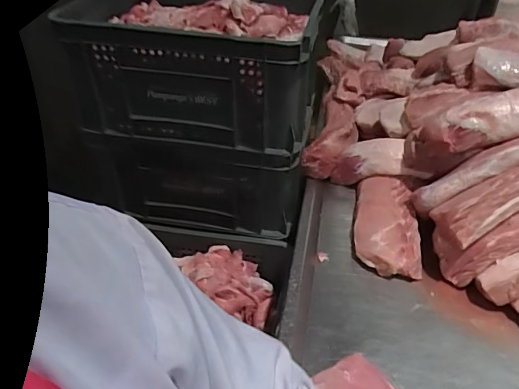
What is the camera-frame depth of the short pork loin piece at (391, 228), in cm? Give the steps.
Edge pixels: (387, 176), (387, 277)
True size across the line of sight ≈ 23.2 cm
Size in the image = 277 - 176 = 101 px
Focal length ≈ 460 px
Depth = focal length · true size / size in the image = 460 · 23.2 / 101 = 105.7 cm
